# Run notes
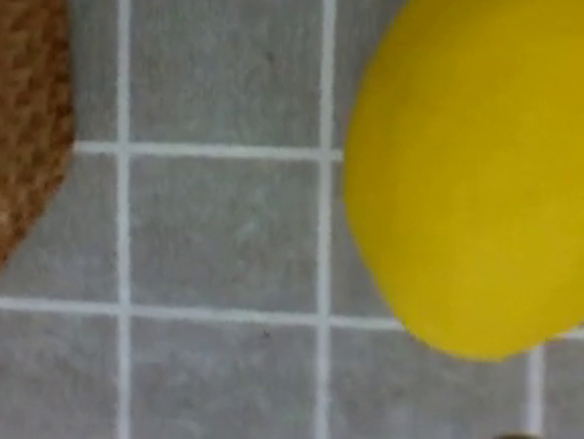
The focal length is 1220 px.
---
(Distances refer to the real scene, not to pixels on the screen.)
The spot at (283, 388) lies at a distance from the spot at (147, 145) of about 0.071 meters.
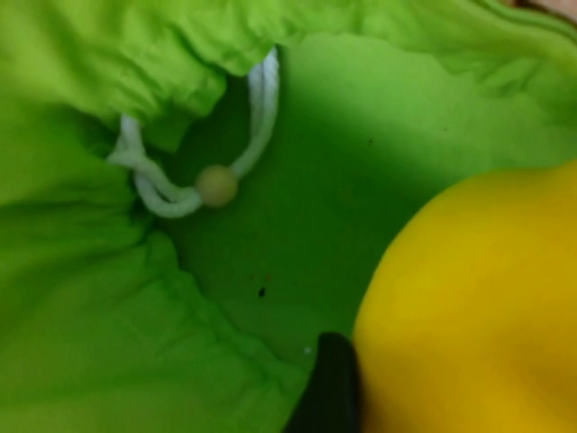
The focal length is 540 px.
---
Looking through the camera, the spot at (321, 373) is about 0.096 meters away.
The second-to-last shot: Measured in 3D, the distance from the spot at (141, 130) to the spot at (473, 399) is 0.104 meters.
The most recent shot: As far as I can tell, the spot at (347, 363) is 0.098 meters from the camera.
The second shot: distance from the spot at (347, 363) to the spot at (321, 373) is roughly 0.006 meters
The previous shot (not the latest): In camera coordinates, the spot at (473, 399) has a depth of 0.303 meters.
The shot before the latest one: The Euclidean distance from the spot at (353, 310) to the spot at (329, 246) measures 0.017 meters.
